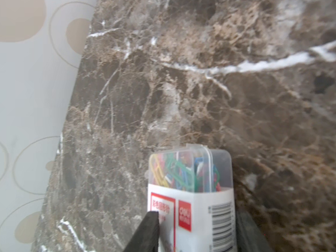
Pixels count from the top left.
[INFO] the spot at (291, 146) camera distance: 83 mm.
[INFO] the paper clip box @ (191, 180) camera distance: 86 mm.
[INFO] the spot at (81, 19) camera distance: 345 mm.
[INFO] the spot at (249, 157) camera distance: 97 mm.
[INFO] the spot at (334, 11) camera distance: 75 mm.
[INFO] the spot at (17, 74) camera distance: 320 mm.
